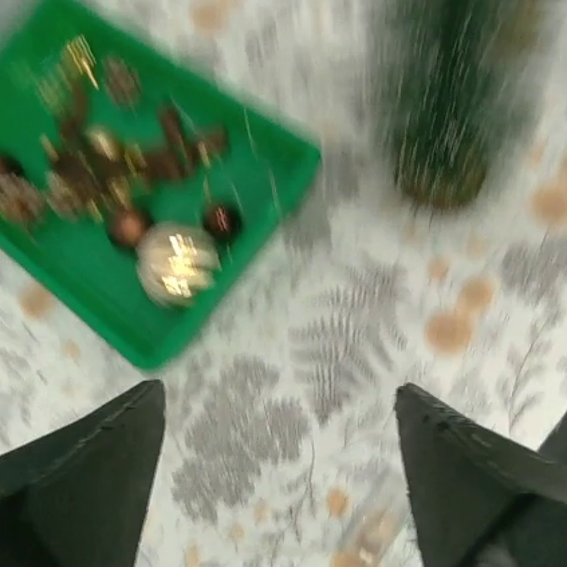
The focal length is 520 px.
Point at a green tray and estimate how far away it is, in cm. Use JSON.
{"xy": [266, 170], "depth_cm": 51.2}
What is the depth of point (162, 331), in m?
0.503
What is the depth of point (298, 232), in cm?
49.6
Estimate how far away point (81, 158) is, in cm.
51.7
